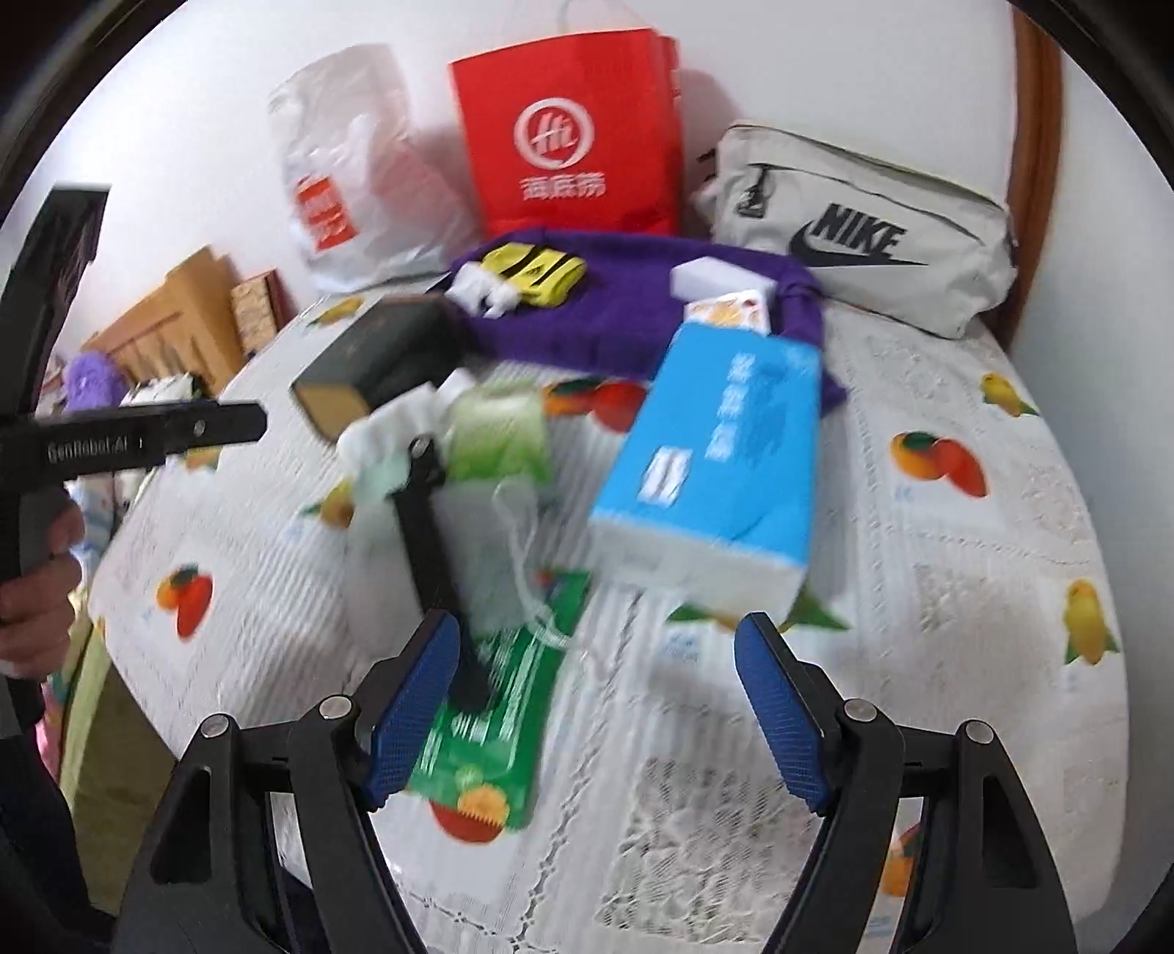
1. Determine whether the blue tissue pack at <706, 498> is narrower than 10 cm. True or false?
True
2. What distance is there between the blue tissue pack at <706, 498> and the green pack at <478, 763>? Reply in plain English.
Taking depth into account, the blue tissue pack at <706, 498> and the green pack at <478, 763> are 14 cm apart.
